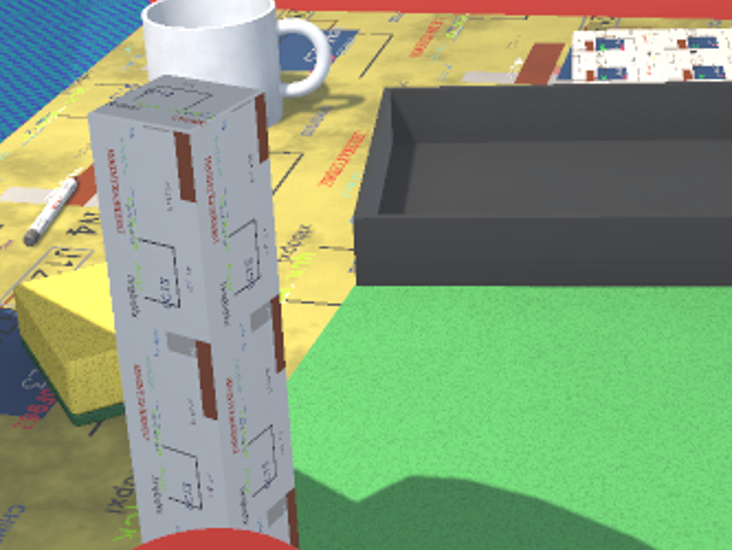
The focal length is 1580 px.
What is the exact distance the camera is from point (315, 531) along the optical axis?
65.4 cm

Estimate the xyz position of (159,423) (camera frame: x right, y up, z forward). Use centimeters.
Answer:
(-7.2, -5.2, 54.9)

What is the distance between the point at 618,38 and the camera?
1.121m

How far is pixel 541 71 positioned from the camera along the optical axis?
1.150m

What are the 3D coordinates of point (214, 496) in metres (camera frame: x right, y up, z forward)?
(-0.053, -0.077, 0.549)

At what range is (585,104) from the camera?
1.004 metres

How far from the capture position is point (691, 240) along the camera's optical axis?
82.4cm

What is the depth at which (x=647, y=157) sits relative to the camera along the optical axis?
986 mm

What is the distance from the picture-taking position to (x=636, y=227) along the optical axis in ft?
2.702

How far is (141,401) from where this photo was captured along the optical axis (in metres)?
0.549

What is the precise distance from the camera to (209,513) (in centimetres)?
55.4
